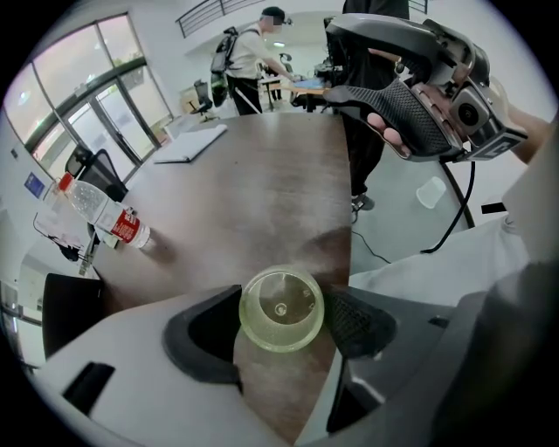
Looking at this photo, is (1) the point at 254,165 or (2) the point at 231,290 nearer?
(2) the point at 231,290

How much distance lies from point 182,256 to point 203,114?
4.189 m

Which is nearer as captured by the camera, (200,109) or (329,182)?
(329,182)

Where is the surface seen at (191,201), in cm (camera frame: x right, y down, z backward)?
(-20.3, -4.6, -26.3)

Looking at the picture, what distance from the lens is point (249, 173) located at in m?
0.281

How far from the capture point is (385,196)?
45.86 inches

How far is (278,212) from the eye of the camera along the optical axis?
0.222 metres

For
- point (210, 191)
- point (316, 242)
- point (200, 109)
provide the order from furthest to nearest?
point (200, 109), point (210, 191), point (316, 242)

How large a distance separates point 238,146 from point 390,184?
64.70 inches

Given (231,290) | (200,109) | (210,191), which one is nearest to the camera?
(231,290)

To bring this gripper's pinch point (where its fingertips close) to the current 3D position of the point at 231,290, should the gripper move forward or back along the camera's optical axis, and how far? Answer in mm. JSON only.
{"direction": "back", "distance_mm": 34}

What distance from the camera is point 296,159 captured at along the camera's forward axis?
11.36 inches

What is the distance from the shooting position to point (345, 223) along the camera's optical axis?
0.652ft

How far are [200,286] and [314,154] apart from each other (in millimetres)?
350

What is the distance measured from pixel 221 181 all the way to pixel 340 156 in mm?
284

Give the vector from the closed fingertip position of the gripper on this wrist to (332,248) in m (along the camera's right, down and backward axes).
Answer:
(0.065, -0.015, -0.073)

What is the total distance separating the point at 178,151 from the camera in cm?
39.6

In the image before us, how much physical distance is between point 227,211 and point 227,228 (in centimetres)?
3.6

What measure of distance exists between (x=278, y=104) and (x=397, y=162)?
329.0 cm

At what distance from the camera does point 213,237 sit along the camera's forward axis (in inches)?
8.34

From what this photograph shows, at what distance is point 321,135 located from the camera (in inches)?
13.33

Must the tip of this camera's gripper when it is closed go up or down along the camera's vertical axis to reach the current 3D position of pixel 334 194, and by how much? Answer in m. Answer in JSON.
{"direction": "up", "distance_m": 0.104}

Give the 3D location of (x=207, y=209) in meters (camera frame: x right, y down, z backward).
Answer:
(-0.150, -0.025, -0.245)

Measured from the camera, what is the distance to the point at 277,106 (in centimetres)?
282.6

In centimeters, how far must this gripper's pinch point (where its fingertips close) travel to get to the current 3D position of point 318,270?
7.5

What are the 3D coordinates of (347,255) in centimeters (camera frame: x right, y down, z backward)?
(9.3, 4.8, -17.5)

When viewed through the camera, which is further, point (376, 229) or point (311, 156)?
point (376, 229)
